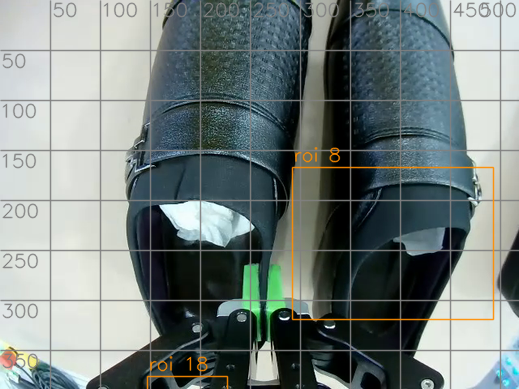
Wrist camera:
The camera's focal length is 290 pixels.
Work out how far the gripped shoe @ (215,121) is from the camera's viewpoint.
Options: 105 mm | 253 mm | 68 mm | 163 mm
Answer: 105 mm
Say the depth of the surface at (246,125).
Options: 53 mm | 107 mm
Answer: 107 mm
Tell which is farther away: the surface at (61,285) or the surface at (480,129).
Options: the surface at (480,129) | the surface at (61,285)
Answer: the surface at (61,285)
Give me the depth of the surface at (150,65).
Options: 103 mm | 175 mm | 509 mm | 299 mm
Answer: 175 mm
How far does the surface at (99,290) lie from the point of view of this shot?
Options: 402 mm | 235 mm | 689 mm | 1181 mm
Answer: 235 mm
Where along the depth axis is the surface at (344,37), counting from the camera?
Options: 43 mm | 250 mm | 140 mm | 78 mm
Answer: 140 mm
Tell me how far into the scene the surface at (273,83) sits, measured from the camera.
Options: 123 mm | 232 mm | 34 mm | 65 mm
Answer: 123 mm
